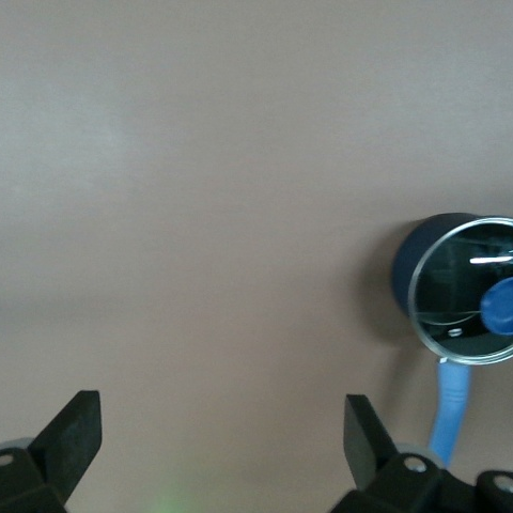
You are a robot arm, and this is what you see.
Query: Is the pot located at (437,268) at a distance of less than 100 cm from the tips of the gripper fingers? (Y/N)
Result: Y.
